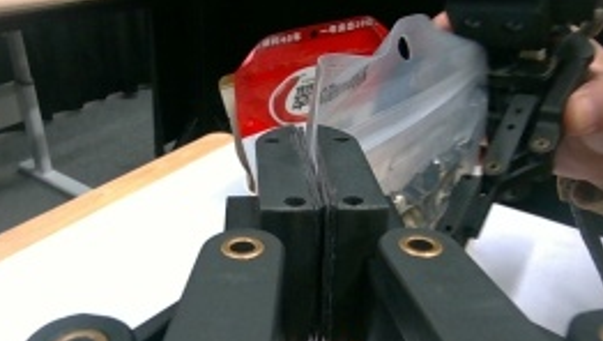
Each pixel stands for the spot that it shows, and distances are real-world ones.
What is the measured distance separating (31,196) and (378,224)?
6.682ft

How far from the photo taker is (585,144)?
10.81 inches

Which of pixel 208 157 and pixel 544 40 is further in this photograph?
pixel 208 157

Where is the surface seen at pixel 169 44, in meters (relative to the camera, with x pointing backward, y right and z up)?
(-1.561, -0.417, 0.392)

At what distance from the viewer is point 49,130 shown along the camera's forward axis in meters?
2.362

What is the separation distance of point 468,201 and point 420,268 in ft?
0.487

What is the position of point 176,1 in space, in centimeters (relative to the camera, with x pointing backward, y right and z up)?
(-148.9, -37.6, 50.3)

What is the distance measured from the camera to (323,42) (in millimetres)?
467

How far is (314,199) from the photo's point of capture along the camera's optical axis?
0.290ft

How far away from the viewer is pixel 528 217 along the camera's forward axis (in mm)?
598

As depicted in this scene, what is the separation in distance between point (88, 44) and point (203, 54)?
1362mm

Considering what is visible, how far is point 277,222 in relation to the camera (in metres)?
0.085

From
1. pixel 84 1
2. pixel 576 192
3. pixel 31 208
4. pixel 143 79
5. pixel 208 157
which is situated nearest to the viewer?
pixel 576 192

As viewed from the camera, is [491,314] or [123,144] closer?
[491,314]

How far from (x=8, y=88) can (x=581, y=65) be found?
6.343 ft

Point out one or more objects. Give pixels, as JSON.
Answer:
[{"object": "film", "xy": [406, 100]}]

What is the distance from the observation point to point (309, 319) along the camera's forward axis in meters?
0.090

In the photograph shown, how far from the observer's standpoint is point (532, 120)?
0.230 m
